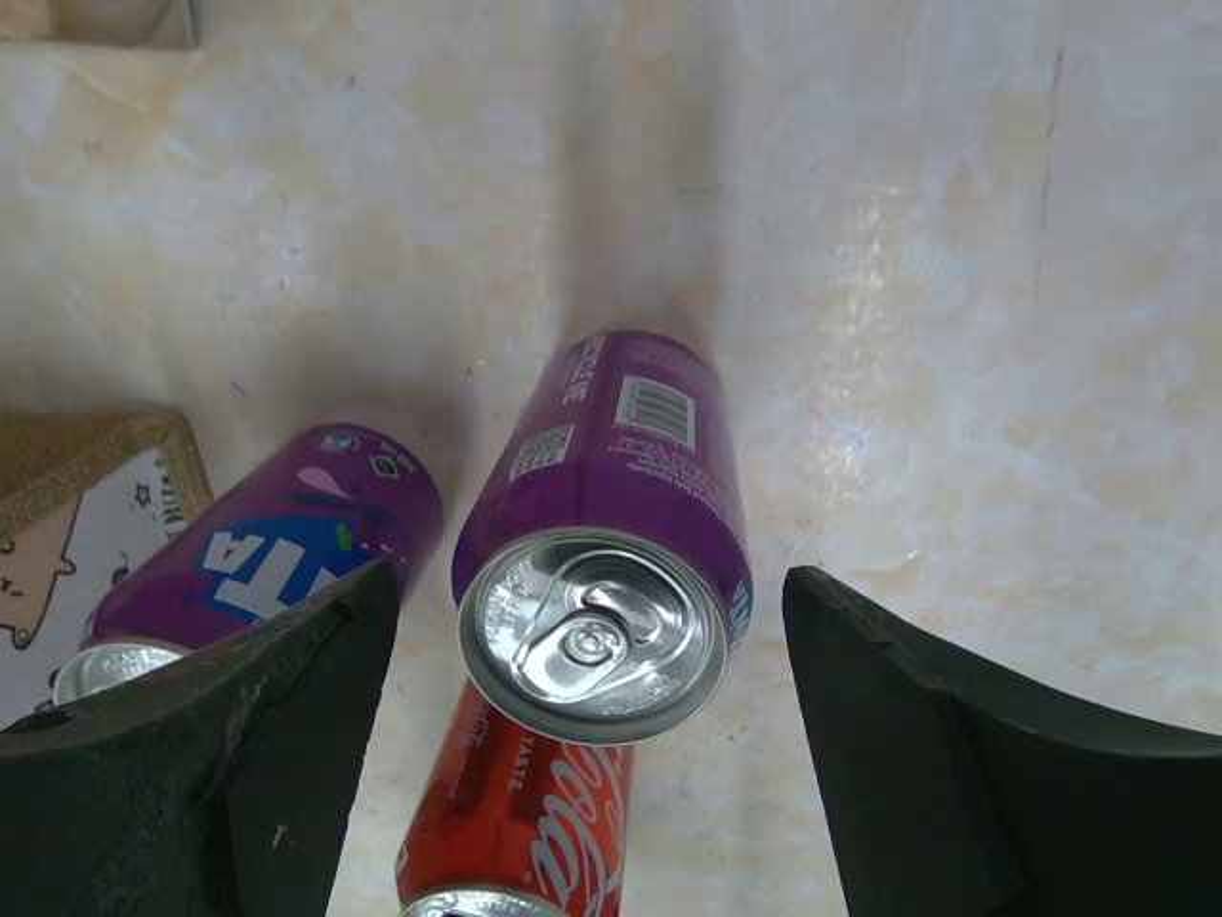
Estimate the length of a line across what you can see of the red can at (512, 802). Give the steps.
Real span ~ 5.9 cm
Endpoints: (426, 794), (625, 813)
Span in pixels = sqrt((625 - 426)**2 + (813 - 794)**2) = 200 px
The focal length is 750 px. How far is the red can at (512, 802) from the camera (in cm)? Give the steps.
Distance = focal length * real span / span in pixels = 750 * 5.9 / 200 = 22.1 cm
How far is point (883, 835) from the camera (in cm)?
9.6
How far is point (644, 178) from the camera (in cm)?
21.5
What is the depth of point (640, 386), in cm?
18.5
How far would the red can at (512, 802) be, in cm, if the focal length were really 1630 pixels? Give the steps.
Distance = focal length * real span / span in pixels = 1630 * 5.9 / 200 = 48.1 cm
